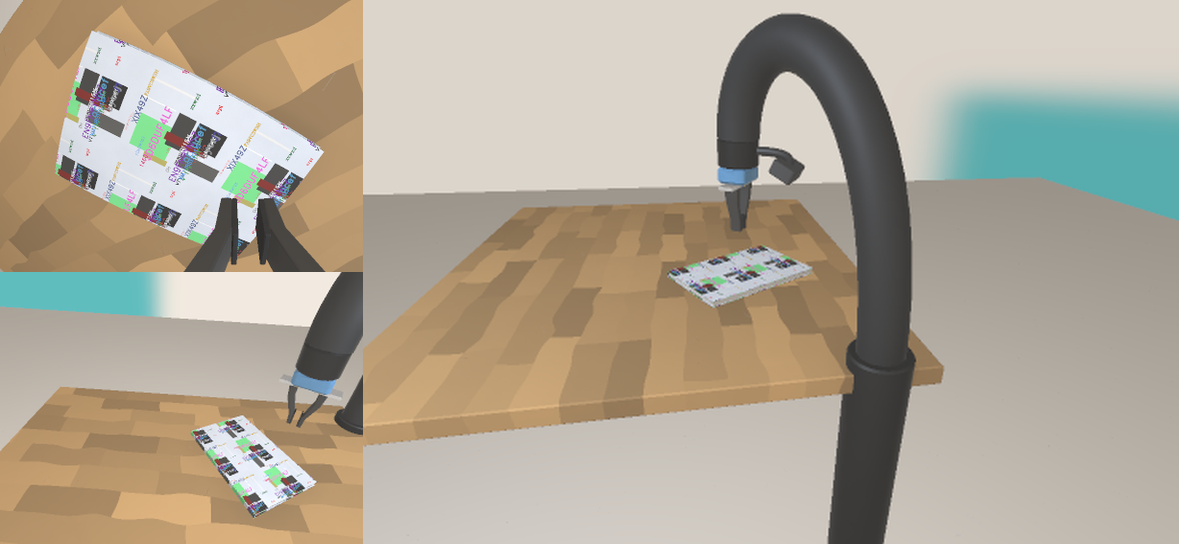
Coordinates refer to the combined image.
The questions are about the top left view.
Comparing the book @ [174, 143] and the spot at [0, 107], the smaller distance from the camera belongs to the book @ [174, 143].
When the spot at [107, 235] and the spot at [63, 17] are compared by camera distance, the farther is the spot at [107, 235].
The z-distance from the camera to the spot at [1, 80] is 234mm.
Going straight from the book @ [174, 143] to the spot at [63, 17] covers 163mm.
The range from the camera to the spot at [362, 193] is 210mm.
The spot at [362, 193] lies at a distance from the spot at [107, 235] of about 309mm.
